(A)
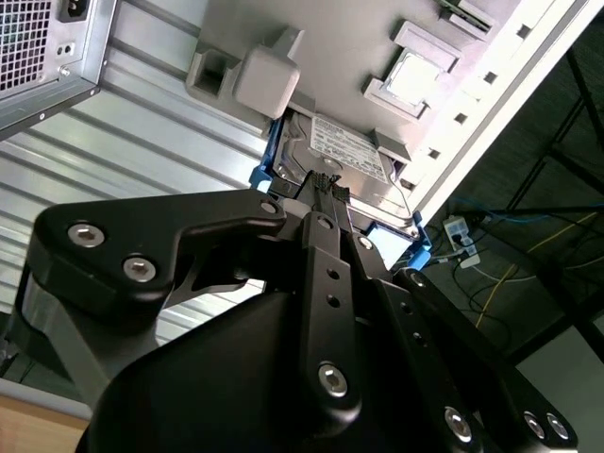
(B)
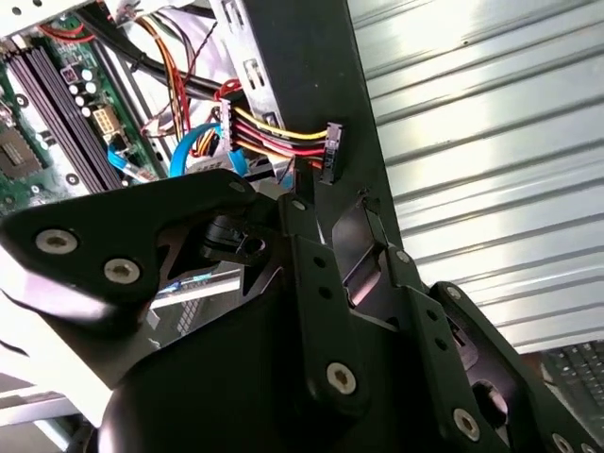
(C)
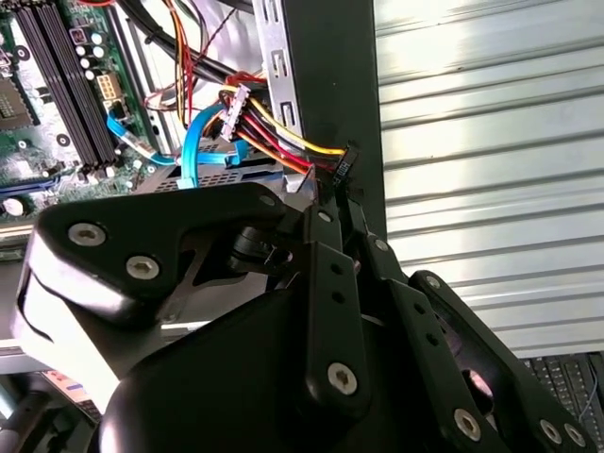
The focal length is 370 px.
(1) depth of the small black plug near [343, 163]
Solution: 0.161 m.
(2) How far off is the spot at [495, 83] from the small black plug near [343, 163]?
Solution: 0.257 m.
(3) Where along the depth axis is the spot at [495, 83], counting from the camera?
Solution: 0.335 m.
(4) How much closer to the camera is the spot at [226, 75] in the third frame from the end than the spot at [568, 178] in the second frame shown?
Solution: 0.069 m.
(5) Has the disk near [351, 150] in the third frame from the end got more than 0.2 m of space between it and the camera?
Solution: Yes.
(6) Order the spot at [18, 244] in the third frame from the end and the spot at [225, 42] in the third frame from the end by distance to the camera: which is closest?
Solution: The spot at [225, 42] in the third frame from the end.
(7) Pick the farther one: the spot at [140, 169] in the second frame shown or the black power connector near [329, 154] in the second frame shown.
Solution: The spot at [140, 169] in the second frame shown.
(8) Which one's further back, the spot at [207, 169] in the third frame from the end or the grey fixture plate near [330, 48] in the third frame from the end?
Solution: The spot at [207, 169] in the third frame from the end.
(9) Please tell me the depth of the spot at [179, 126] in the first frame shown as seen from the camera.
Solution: 0.359 m.
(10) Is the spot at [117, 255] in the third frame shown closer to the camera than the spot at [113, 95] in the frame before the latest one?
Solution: Yes.
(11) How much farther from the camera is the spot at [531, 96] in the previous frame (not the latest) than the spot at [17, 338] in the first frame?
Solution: 0.241 m.
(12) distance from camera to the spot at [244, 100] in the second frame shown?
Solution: 0.162 m.
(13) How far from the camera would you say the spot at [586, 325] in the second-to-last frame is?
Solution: 0.451 m.
